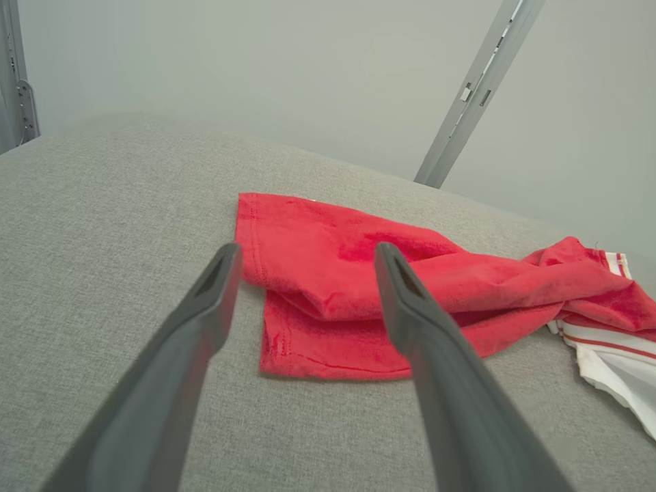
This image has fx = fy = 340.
What's the distance to point [540, 305] from the camera position?
~271 mm
What's the distance to point [42, 316] from the camera position?
~180 mm
What's the distance to point [469, 133] from the camera position?
~795 mm
What's the distance to point [57, 356] from the camera position?
~169 mm
What's the distance to point [574, 386] from the camera position?
~276 mm
What's the distance to point [339, 455] from the camera position?
~188 mm
How long would a straight line from point [339, 455] to point [469, 133] be?
~782 mm
